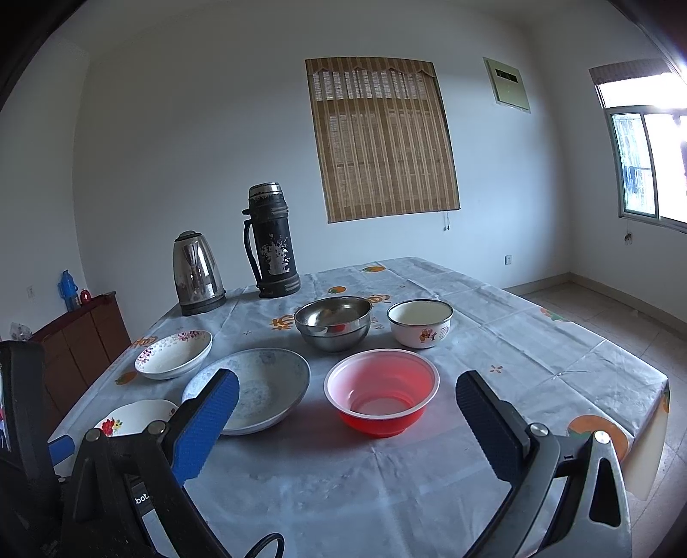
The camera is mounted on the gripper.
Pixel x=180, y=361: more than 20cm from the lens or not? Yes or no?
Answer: Yes.
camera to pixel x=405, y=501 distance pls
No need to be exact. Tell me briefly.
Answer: Roughly 16cm.
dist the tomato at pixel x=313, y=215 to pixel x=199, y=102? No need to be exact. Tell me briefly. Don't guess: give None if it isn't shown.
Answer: None
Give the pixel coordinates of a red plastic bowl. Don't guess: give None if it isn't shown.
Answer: x=381, y=396
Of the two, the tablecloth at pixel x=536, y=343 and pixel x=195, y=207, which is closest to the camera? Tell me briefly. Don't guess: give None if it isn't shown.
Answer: The nearer one is the tablecloth at pixel x=536, y=343.
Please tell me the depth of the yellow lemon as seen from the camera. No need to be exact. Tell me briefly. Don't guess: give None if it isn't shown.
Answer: None
